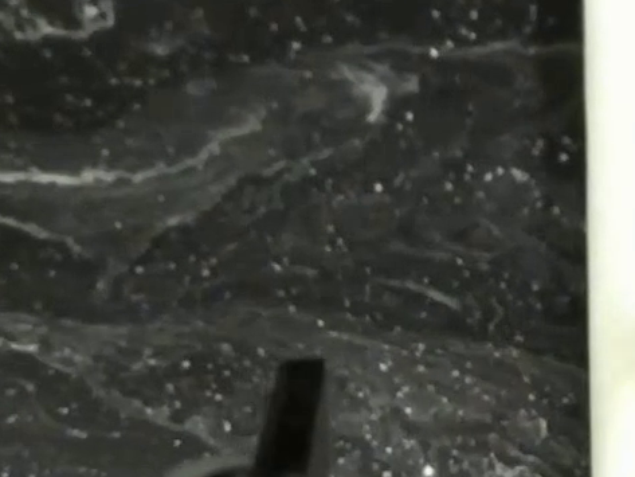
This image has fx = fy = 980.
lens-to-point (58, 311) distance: 19.7 centimeters
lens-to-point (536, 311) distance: 18.3 centimeters
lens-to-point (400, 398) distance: 19.9 centimeters
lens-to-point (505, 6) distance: 15.4 centimeters
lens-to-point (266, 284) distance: 18.8 centimeters
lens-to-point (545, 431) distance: 19.9 centimeters
